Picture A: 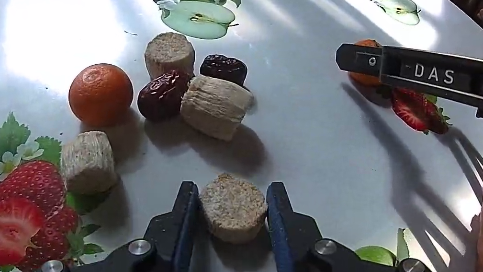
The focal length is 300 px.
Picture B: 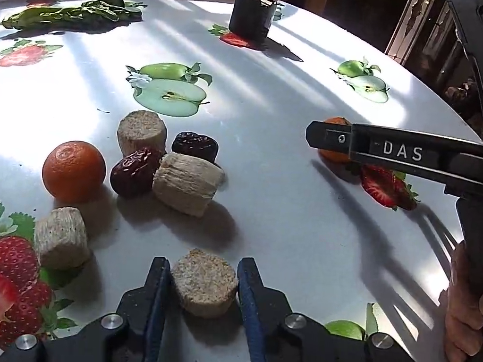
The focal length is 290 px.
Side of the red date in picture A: left.
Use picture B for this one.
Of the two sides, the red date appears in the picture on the left.
